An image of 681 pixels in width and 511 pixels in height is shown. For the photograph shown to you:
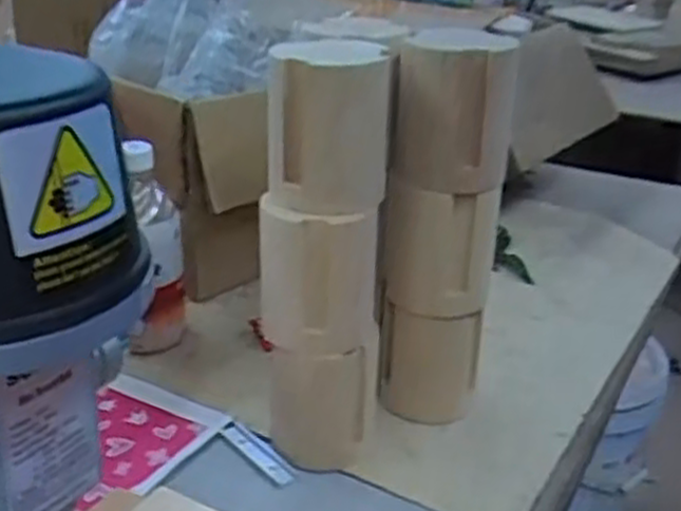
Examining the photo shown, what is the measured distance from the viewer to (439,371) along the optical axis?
694mm

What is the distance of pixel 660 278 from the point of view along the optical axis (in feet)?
3.139

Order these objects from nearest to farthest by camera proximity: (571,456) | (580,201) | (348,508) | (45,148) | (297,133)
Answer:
(45,148) → (297,133) → (348,508) → (571,456) → (580,201)

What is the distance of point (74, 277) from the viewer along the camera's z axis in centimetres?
22.2

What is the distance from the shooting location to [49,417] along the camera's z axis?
0.261 m

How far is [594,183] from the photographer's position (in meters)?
1.221

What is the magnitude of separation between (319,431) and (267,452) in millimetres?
49

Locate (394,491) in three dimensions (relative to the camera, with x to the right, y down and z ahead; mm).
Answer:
(39, 169, 608)

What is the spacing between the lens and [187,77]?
845mm

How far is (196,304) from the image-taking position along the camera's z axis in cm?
81.4

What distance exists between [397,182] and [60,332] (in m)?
0.389

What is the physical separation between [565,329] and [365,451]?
0.292 meters

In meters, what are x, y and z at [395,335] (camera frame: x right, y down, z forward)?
(0.043, 0.062, 0.658)

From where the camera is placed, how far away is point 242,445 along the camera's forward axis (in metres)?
0.644

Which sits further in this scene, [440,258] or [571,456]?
[571,456]

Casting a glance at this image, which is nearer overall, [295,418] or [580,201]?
[295,418]

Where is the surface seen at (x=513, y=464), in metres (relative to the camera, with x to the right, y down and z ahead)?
(0.129, 0.156, 0.638)

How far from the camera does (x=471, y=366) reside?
70.3 centimetres

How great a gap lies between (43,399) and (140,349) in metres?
0.493

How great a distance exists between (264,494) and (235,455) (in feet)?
0.152

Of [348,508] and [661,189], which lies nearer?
[348,508]

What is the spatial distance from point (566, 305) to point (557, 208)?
24.2cm

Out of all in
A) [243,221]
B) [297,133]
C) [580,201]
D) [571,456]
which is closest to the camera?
[297,133]
